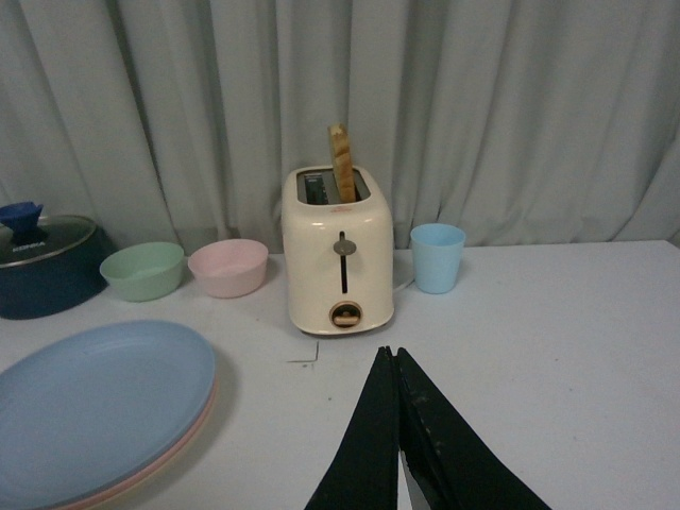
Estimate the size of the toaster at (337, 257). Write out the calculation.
Physical size ≈ 18.8 cm
Endpoints: (336, 186), (339, 334)
Apparent size = √((339 − 336)² + (334 − 186)²) = 148 px
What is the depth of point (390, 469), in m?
0.06
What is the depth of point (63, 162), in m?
0.63
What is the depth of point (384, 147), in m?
0.61
